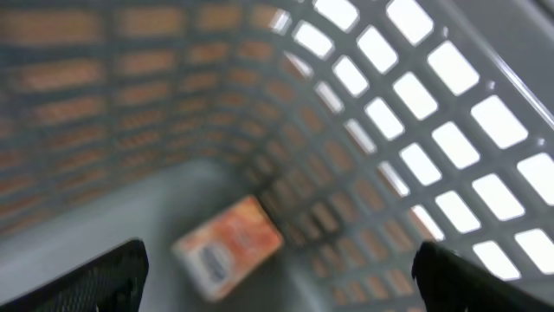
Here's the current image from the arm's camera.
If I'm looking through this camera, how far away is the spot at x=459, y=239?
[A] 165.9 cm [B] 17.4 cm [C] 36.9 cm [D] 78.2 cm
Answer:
B
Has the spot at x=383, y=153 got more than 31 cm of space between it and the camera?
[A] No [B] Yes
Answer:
A
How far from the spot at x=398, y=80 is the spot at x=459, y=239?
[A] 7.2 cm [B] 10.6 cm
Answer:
B
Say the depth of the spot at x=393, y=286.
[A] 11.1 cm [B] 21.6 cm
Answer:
B
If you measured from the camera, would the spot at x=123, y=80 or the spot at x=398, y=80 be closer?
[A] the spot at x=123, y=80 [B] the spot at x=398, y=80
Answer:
A
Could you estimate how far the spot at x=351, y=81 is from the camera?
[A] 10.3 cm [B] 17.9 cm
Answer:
B
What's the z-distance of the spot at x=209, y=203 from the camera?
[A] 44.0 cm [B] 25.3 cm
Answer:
B
